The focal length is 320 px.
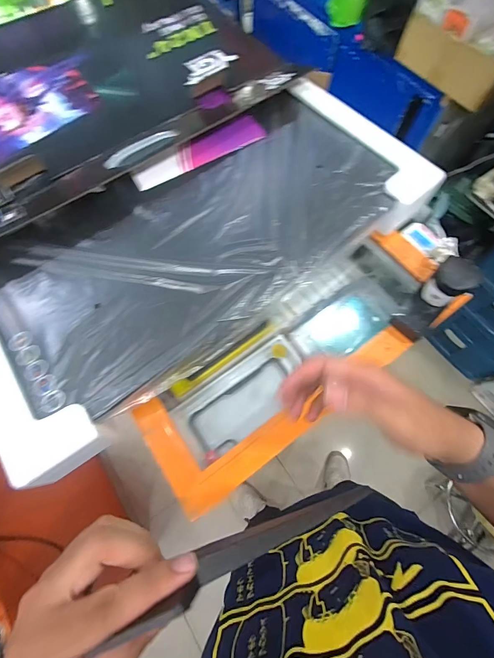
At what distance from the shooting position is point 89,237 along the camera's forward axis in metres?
0.411

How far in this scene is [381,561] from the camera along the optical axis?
0.978 feet

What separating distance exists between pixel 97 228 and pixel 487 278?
1.288 m

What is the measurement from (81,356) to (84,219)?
0.636ft

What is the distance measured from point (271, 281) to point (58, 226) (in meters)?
0.292

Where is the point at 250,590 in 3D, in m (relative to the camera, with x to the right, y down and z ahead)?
(0.003, 0.269, 0.342)

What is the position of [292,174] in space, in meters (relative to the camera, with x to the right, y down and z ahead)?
(0.064, -0.223, 0.444)

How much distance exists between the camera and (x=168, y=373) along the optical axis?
358 mm

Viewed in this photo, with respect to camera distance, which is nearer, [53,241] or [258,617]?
[258,617]

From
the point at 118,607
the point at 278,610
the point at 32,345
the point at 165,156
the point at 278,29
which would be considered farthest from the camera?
the point at 278,29

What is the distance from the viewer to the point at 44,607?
18.3cm

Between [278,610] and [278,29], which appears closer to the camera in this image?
[278,610]

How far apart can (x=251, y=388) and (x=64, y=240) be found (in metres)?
0.317

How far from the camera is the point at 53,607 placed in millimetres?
183

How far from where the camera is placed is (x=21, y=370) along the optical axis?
343 millimetres

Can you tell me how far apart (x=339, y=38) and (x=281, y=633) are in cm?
164.7

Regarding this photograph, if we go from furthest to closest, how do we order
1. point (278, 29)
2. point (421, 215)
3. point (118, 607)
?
point (278, 29), point (421, 215), point (118, 607)

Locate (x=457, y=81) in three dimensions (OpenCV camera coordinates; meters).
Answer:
(0.597, -0.706, 0.880)

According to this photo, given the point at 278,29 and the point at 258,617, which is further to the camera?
the point at 278,29

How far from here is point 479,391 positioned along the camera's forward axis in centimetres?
155.9

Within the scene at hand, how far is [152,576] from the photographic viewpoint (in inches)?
7.22

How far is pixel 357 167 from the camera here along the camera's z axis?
17.73 inches

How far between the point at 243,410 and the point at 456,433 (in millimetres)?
244
